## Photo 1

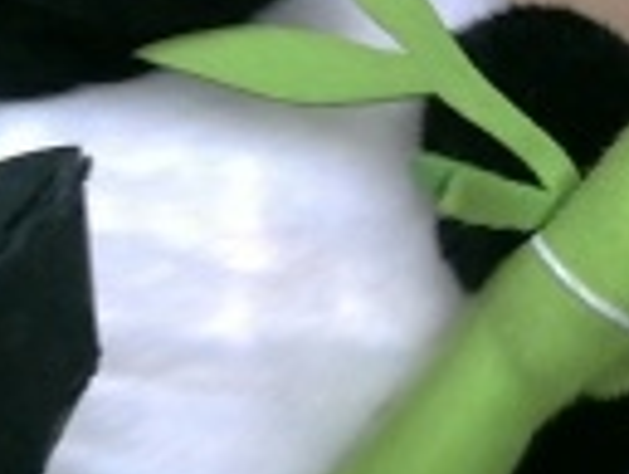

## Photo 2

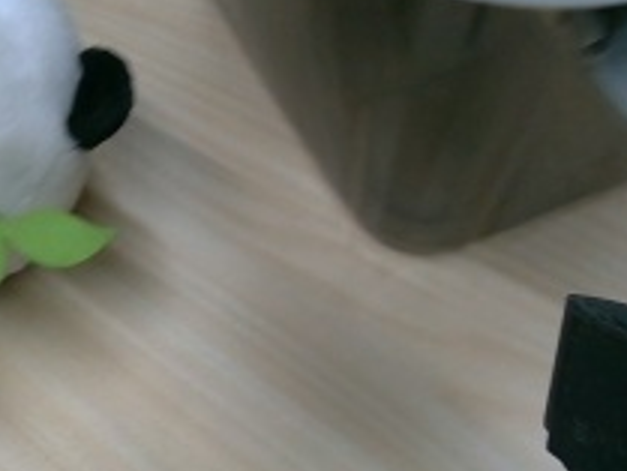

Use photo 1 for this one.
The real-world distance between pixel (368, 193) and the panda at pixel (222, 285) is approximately 2 cm.
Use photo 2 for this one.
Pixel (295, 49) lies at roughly 23 cm from the camera.
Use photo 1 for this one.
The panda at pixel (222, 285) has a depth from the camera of 13 cm.
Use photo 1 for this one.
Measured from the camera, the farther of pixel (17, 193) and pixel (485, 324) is pixel (485, 324).
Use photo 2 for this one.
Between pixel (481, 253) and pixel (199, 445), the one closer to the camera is pixel (199, 445).
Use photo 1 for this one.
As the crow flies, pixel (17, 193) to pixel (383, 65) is 6 cm.
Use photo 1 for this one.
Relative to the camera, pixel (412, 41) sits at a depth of 13 cm.
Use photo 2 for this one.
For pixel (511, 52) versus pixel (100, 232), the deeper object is pixel (100, 232).
